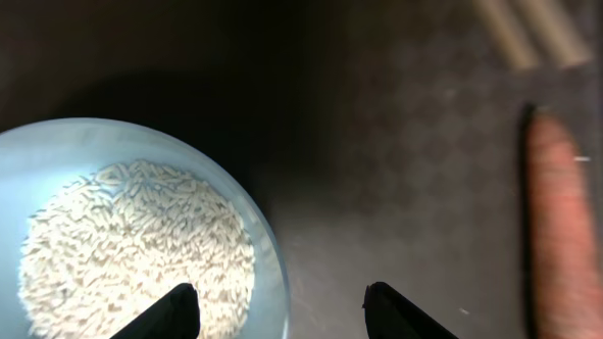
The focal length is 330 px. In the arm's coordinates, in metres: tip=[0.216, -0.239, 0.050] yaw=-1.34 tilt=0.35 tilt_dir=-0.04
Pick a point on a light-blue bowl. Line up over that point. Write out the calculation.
Light-blue bowl: at (7, 175)
Where the gripper would land: (266, 252)
Offset right in the picture: about -0.091 m
Offset up in the picture: about 0.034 m
Picture right, in the arm's axes = (cos(yaw), sin(yaw)) = (cos(-1.34), sin(-1.34)) = (0.229, -0.973)
Picture up, in the arm's axes = (-sin(yaw), cos(yaw)) = (0.973, 0.229)
Move = offset right * picture right + offset up * picture up = -0.091 * (0.229, -0.973) + 0.034 * (0.973, 0.229) = (0.012, 0.096) m
Target = tip + move = (0.216, -0.239) + (0.012, 0.096) = (0.228, -0.143) m
Length of the move = sqrt(0.012^2 + 0.096^2) = 0.097 m
Already lined up (within 0.02 m)? 0.097 >= 0.02, so no
